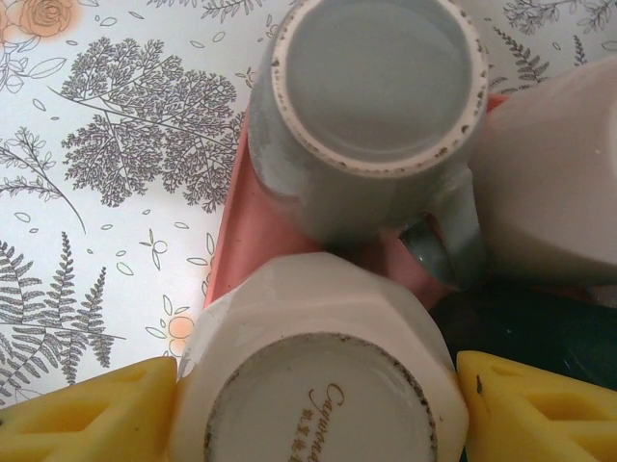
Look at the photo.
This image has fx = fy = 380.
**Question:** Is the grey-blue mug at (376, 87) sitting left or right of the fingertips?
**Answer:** From what I can see, right.

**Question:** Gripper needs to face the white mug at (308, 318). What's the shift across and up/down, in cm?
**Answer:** 0.2 centimeters to the left and 2.5 centimeters up, roughly.

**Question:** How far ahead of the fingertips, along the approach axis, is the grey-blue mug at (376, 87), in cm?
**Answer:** About 2.7 centimeters, forward only.

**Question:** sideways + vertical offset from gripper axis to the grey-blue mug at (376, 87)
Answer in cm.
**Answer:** In the tool frame, pointing the fingers straight at the grey-blue mug at (376, 87) calls for a shift of 1.5 centimeters to the right and 6.5 centimeters up.

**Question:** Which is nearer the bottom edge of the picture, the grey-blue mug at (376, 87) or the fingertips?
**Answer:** The fingertips are nearer the bottom of the picture than the grey-blue mug at (376, 87).

